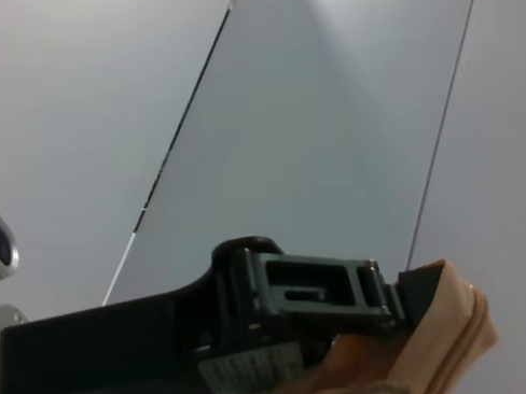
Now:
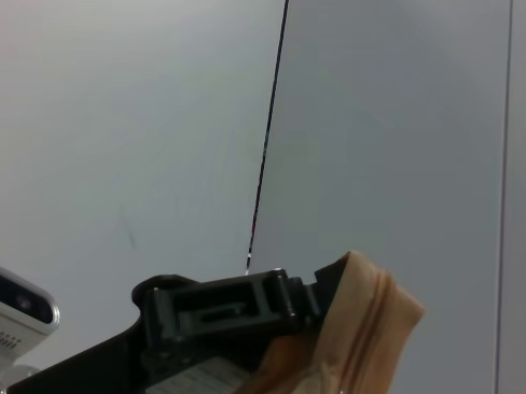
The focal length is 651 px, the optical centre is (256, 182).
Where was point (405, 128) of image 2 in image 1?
[325, 175]
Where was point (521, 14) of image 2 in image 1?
[459, 99]
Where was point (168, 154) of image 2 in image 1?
[67, 137]
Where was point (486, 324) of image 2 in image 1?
hidden
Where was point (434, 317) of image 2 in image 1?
hidden
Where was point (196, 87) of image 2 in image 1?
[114, 78]
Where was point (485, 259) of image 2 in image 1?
hidden
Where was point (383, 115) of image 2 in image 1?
[303, 157]
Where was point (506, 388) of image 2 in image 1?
out of view
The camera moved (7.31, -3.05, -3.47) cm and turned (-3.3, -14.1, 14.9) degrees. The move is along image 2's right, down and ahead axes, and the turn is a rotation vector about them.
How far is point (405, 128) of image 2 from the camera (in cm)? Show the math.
Match in image 1: (325, 175)
Lens distortion: small
Without the rotation = (325, 175) rotated by (3.3, 14.1, -14.9) degrees = (484, 96)
Parallax in x = 484 − 405 = 79 px
Pixels from centre = 484 − 256 = 228 px
Depth = (focal length × move right − pixels from centre × move ahead) / parallax = (651 × 7.31 − 228 × (-3.47)) / 79 = (4758.81 − (-791.16)) / 79 = 5549.97 / 79 = 70.3 cm
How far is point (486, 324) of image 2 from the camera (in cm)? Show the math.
Match in image 1: hidden, so can't triangulate
Depth ≈ 54.6 cm
